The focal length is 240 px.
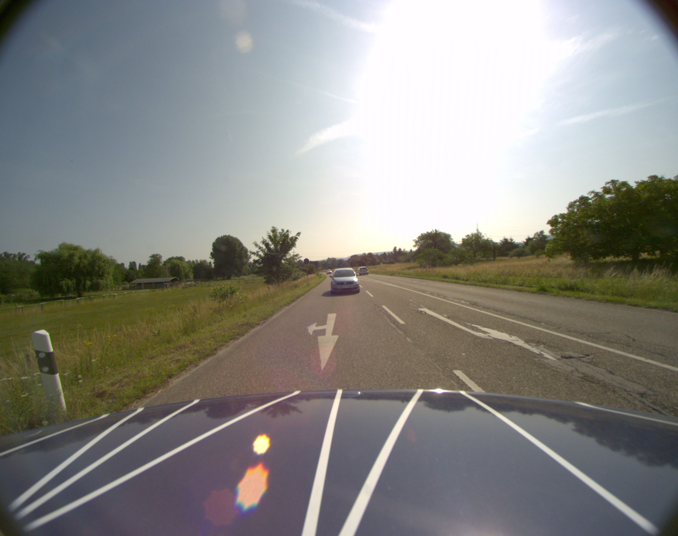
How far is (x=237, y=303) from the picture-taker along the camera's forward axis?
1170 cm

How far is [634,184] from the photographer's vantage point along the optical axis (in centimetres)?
1941

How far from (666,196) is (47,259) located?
10045 cm

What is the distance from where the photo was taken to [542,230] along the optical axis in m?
57.2

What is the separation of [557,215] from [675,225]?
650cm

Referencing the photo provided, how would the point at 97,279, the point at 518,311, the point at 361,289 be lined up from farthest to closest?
the point at 97,279 → the point at 361,289 → the point at 518,311

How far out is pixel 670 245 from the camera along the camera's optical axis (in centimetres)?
1842

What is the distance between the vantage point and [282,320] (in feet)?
26.9

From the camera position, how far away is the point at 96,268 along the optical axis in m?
58.9

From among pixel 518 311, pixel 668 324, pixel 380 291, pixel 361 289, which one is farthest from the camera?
pixel 361 289

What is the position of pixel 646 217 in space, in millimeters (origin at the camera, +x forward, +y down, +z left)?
(18338, -4094, -23553)

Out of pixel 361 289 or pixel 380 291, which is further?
pixel 361 289

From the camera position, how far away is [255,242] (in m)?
24.6

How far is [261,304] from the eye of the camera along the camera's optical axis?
12987 mm

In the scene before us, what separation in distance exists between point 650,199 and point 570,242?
19.1 ft

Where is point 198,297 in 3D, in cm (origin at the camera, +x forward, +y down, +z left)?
(4071, 458, 2418)

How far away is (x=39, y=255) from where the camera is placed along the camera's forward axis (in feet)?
182

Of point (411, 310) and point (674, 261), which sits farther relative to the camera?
point (674, 261)

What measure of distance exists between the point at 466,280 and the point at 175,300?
39.0 m

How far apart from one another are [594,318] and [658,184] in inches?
998

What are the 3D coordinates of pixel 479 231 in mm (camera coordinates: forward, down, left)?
(65415, -10739, -38153)

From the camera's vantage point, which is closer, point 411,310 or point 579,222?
point 411,310

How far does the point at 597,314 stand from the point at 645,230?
1946 cm
